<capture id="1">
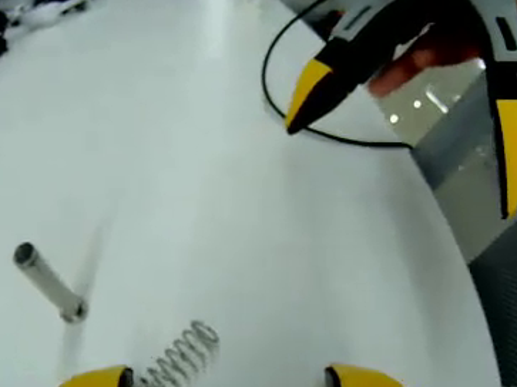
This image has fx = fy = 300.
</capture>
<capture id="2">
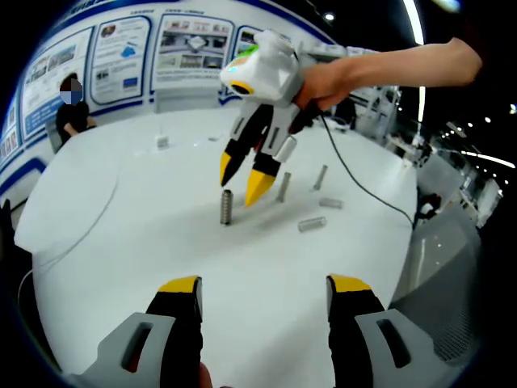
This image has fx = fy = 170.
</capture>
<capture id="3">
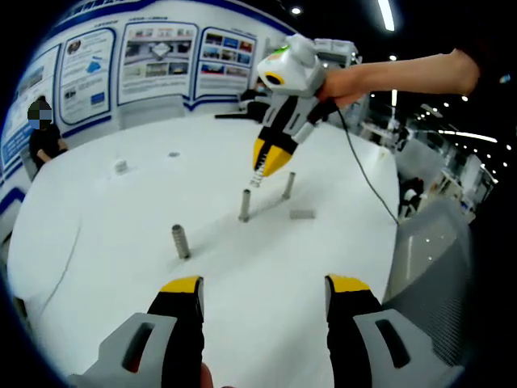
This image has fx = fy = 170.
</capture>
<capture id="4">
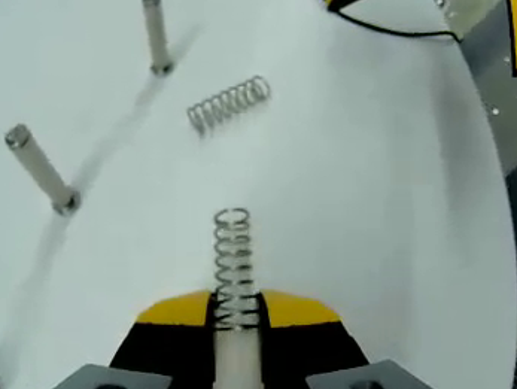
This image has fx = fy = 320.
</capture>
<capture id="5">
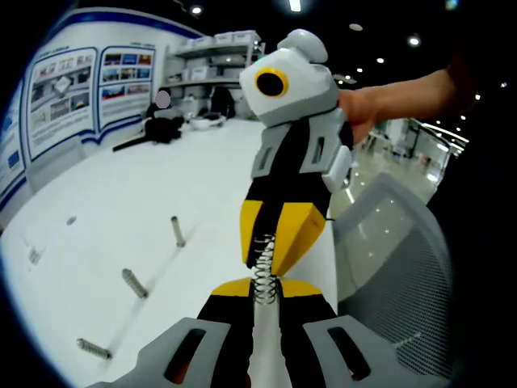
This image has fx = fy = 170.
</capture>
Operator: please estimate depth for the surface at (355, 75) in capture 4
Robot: approx. 218 millimeters
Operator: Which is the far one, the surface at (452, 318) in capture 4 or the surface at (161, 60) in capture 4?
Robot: the surface at (161, 60) in capture 4
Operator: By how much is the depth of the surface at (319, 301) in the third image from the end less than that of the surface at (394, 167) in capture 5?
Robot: 3466 millimeters
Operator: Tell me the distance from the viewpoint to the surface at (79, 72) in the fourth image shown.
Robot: approx. 198 millimeters
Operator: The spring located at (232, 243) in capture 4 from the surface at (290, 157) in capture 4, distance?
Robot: approx. 60 millimeters
